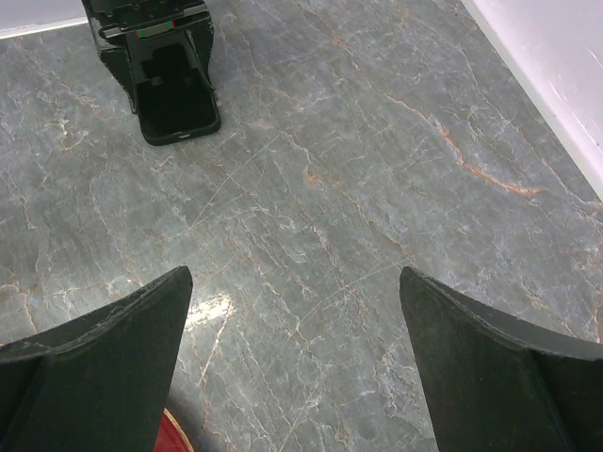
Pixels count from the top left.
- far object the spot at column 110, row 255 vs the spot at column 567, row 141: the spot at column 567, row 141
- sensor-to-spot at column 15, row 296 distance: 29.5 cm
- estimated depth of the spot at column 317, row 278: 31.6 cm
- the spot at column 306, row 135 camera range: 36.8 cm
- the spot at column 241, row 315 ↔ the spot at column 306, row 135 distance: 18.6 cm
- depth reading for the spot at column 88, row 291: 30.0 cm
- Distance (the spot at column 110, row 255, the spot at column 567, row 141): 46.5 cm
